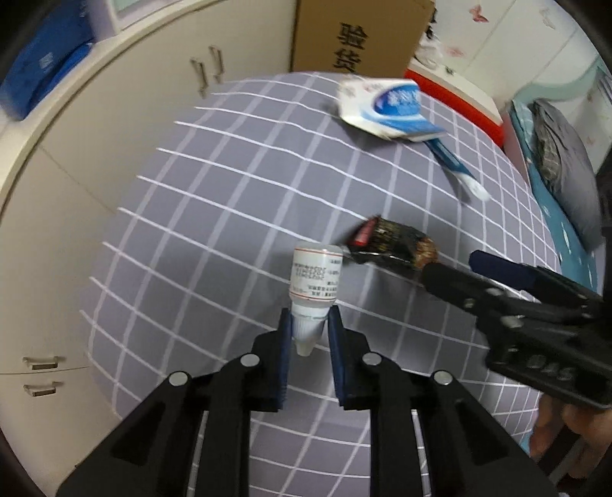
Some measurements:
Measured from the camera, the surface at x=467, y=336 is 16.3 cm away.
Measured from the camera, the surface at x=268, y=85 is 21.0 cm away.
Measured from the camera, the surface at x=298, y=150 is 18.8 cm away.
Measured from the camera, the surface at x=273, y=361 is 7.8 cm away.
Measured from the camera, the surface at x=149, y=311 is 14.0 cm away.
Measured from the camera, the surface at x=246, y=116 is 19.3 cm away.
